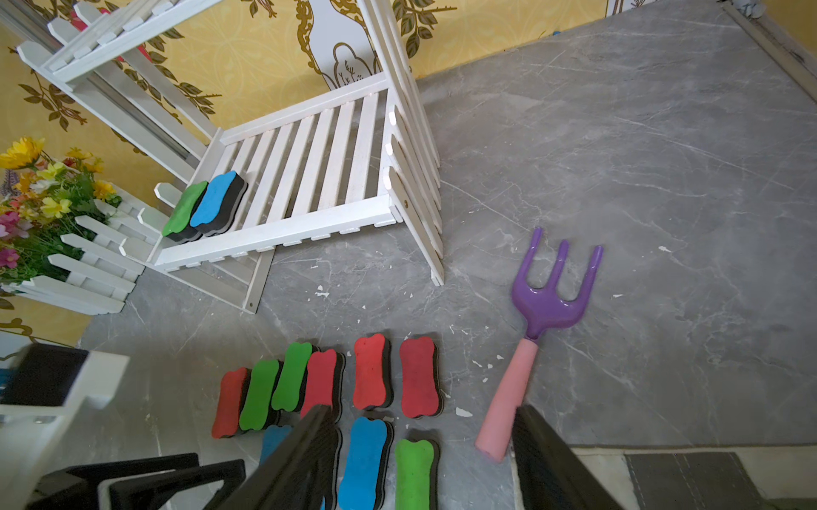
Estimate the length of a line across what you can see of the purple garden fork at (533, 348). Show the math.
Physical span ≈ 21.0 cm
Endpoints: (500, 461), (566, 241)
Apparent span = √((566 - 500)² + (461 - 241)²) = 230 px
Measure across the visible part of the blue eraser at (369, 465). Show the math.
Physical span ≈ 3.7 cm
Endpoints: (346, 462), (385, 468)
Apparent span = √((385 - 346)² + (468 - 462)²) = 39 px
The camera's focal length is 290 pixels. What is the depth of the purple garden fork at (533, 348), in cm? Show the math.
Distance = focal length · physical span / apparent span = 290 · 21.0 / 230 = 26.5 cm
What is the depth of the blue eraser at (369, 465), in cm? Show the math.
Distance = focal length · physical span / apparent span = 290 · 3.7 / 39 = 27.5 cm
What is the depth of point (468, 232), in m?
0.370
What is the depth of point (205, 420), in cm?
35.2
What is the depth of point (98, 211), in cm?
52.5
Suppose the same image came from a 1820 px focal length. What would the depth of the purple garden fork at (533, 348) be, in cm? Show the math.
Distance = focal length · physical span / apparent span = 1820 · 21.0 / 230 = 166.2 cm
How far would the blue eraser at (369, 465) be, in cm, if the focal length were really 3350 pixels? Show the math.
Distance = focal length · physical span / apparent span = 3350 · 3.7 / 39 = 317.8 cm
